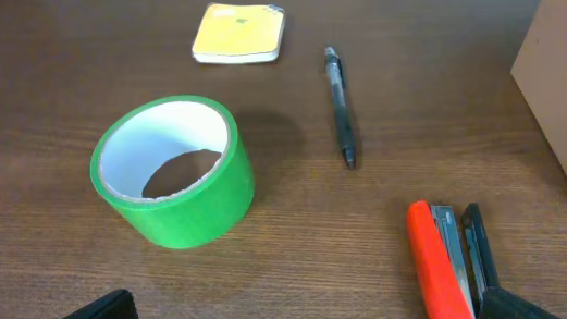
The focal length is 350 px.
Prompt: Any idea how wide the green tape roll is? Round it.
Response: 8 centimeters.

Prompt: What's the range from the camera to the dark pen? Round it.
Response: 26 centimeters.

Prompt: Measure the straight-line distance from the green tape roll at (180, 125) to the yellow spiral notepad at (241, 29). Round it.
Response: 15 centimeters.

